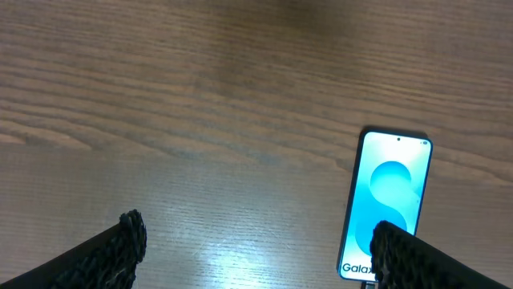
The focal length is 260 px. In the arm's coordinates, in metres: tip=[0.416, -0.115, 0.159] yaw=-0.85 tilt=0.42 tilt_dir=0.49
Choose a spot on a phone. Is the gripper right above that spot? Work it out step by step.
Phone: pixel (394, 152)
Where the gripper would land: (240, 170)
Offset right in the picture ≈ 0.154 m
Offset up in the picture ≈ 0.019 m
Picture right, in the arm's axes = (cos(yaw), sin(yaw)) = (cos(-0.85), sin(-0.85)) = (0.660, -0.751)
Picture up, in the arm's axes = (-sin(yaw), cos(yaw)) = (0.751, 0.660)
Move = offset right × picture right + offset up × picture up = 0.154 × (0.660, -0.751) + 0.019 × (0.751, 0.660) = (0.116, -0.103) m
New position = tip + move = (0.416, -0.115) + (0.116, -0.103) = (0.532, -0.218) m
Length of the move = √(0.116² + (-0.103)²) = 0.155 m
Lined up (within 0.02 m)? 0.155 ≥ 0.02, so no
